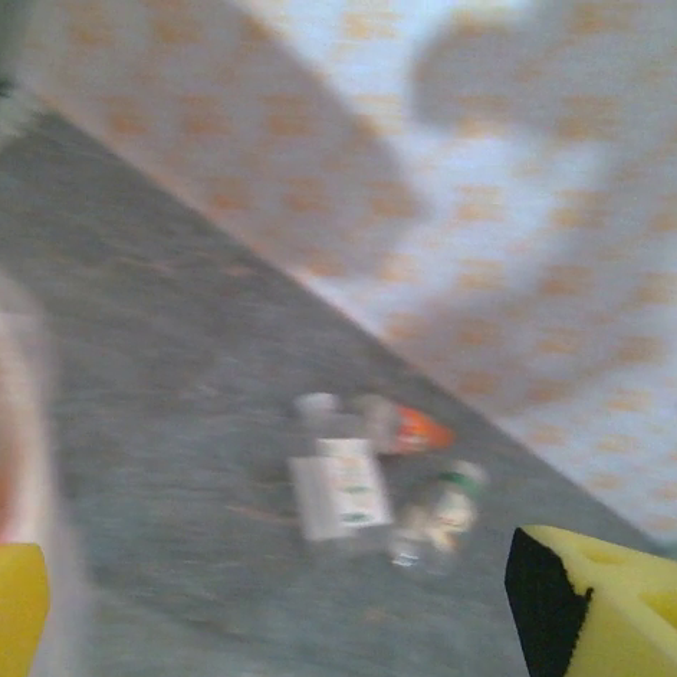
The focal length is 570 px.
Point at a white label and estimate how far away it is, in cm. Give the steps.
Location: (352, 470)
Endpoints: (344, 439), (367, 525)
Apparent size = sqrt((367 - 344)**2 + (525 - 439)**2) = 89 px
True size ~ 8.5 cm
Distance = focal length * true size / apparent size = 570 * 8.5 / 89 = 54.4 cm
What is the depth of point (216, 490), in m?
0.523
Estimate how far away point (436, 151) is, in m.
0.569
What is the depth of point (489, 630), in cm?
63.3
